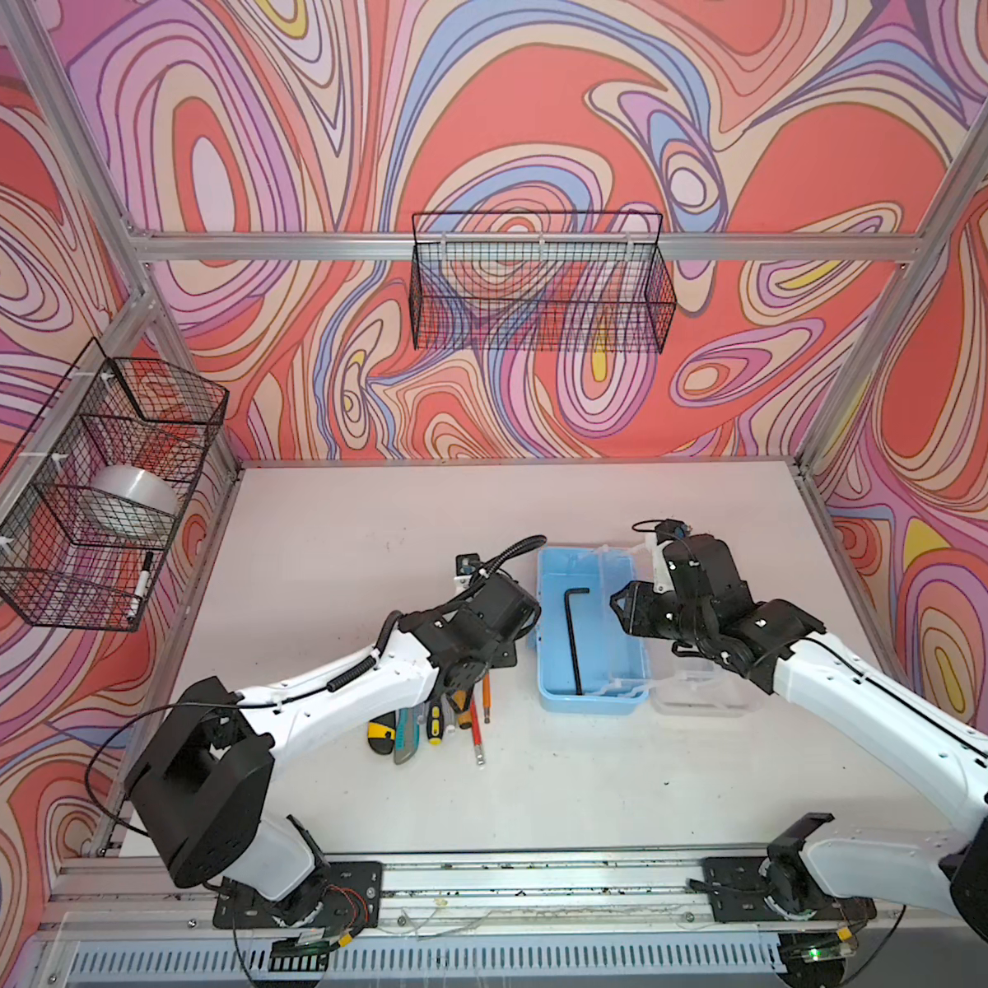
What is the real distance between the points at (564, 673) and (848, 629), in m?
0.499
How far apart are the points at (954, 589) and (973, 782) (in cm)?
55.8
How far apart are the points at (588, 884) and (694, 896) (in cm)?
13.3
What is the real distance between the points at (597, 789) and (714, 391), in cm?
76.0
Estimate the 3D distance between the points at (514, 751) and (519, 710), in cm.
6.3
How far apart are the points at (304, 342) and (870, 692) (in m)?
0.978
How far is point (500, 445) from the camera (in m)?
1.261
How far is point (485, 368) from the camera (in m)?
1.123
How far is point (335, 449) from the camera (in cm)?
125.4
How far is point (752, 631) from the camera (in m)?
0.577
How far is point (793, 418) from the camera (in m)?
1.222
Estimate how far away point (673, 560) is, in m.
0.642
